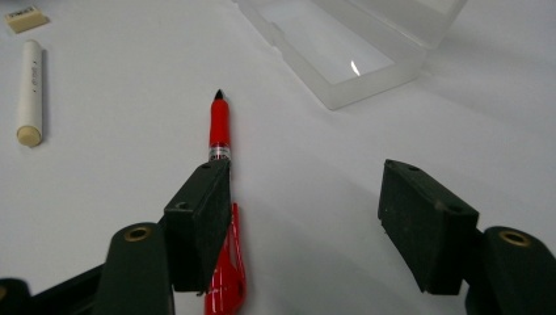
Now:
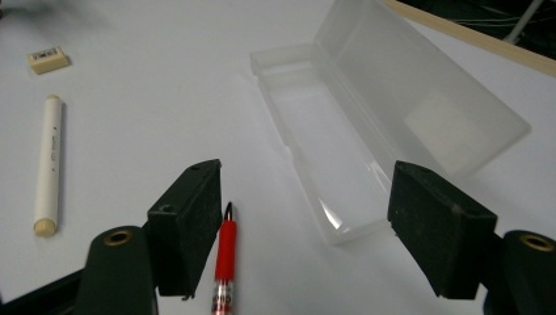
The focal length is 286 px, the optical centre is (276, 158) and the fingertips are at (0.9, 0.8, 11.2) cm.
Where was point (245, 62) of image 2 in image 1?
out of view
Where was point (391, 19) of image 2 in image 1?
out of view
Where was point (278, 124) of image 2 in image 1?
[262, 29]
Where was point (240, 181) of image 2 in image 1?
[229, 78]
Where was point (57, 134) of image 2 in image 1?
[37, 67]
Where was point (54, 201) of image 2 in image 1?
[37, 115]
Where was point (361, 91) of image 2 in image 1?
out of view
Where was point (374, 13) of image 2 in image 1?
out of view
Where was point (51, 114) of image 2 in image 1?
[30, 52]
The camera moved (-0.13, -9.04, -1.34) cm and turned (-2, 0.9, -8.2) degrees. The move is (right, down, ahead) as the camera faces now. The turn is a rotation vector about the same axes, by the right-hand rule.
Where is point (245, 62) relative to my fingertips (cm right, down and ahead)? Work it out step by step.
Match in image 1: out of view, so can't triangulate
Depth ≈ 31.9 cm
Right of the camera = (x - centre x) × depth / focal length = (245 - 276) × 31.9 / 286 = -3.5 cm
Down from the camera = (y - centre y) × depth / focal length = (62 - 158) × 31.9 / 286 = -10.7 cm
From the fingertips = (right, down, depth) - fingertips = (-3.5, -10.7, 31.9) - (0.9, 0.8, 11.2) = (-4.4, -11.5, 20.7) cm
Between the fingers? no
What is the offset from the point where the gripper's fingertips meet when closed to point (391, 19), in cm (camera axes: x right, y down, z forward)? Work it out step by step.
Match in image 1: out of view, so can't triangulate
Depth ≈ 25.0 cm
Right of the camera ≈ 10.1 cm
Down from the camera ≈ -12.3 cm
From the fingertips = (right, down, depth) - fingertips = (10.1, -12.3, 25.0) - (0.9, 0.8, 11.2) = (9.2, -13.1, 13.8) cm
Between the fingers? no
